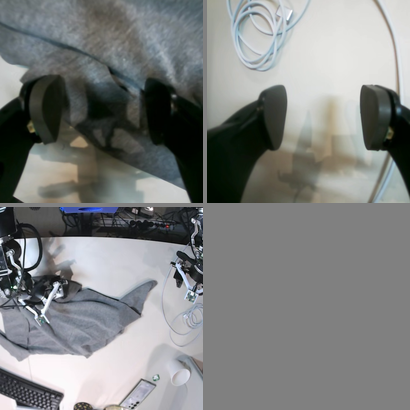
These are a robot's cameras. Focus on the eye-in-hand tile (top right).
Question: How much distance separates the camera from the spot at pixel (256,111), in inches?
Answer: 3.3 inches.

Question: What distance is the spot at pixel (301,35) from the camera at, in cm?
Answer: 20.2 centimetres.

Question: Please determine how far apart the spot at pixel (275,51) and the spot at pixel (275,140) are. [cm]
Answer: 15.8 centimetres.

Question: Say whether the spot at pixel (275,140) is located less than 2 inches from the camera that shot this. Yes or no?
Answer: No.

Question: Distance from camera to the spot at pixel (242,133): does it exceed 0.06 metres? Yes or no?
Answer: Yes.

